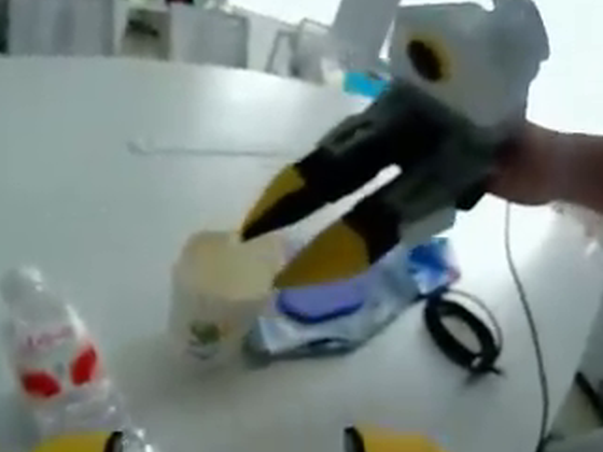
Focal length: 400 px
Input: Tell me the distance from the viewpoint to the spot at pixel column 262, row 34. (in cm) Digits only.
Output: 373.3
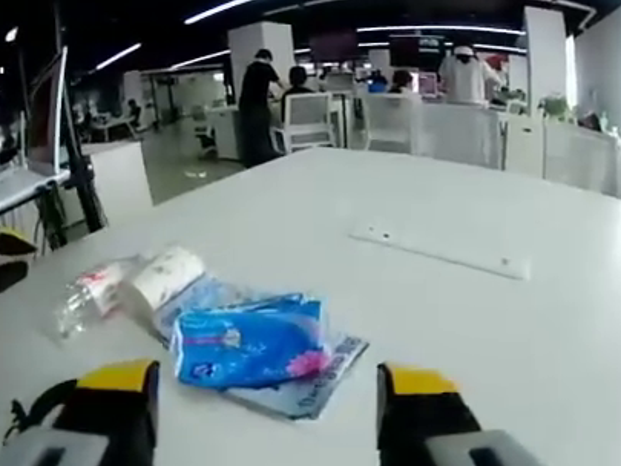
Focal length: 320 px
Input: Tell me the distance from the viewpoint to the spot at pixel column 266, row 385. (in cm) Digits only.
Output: 25.0
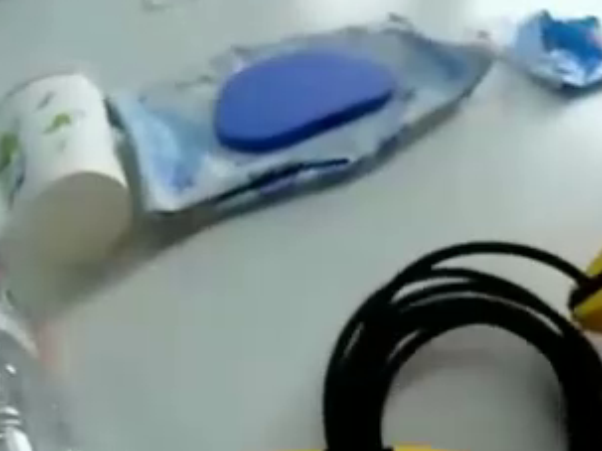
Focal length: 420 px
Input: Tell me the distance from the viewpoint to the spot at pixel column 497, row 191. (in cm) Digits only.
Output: 19.3
